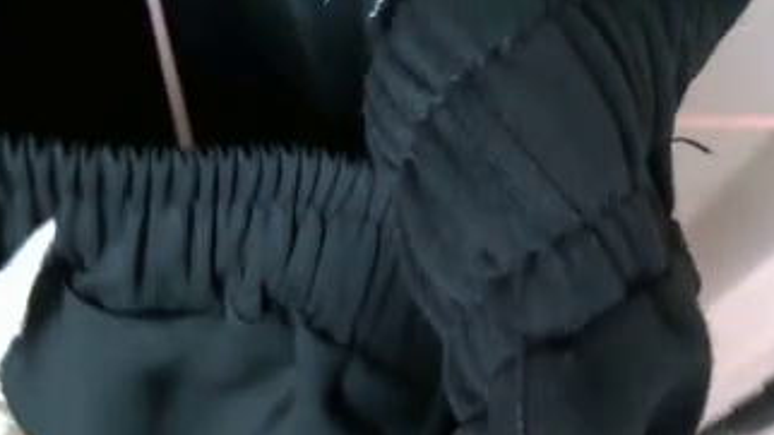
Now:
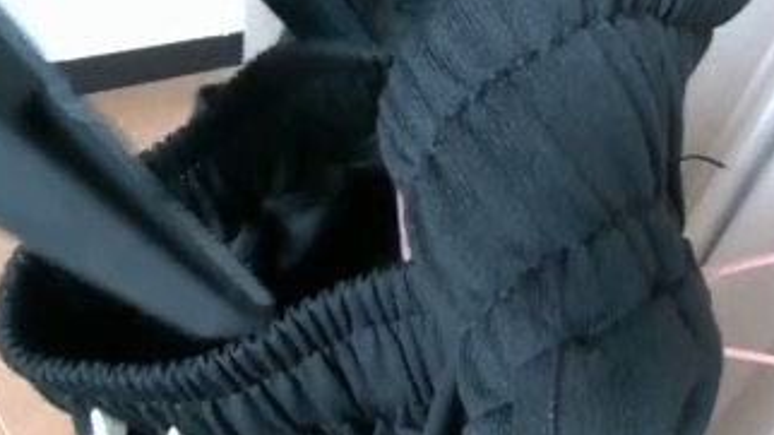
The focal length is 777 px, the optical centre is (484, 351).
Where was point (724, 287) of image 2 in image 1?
hidden
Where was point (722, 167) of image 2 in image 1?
out of view
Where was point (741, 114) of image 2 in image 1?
out of view
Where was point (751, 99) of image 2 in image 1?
out of view
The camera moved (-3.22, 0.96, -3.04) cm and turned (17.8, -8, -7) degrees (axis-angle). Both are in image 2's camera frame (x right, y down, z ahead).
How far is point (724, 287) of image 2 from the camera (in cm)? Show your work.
Match in image 1: hidden, so can't triangulate
Estimated depth ≈ 99.3 cm
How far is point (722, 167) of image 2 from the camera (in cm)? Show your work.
Match in image 1: out of view, so can't triangulate
Estimated depth ≈ 90.7 cm
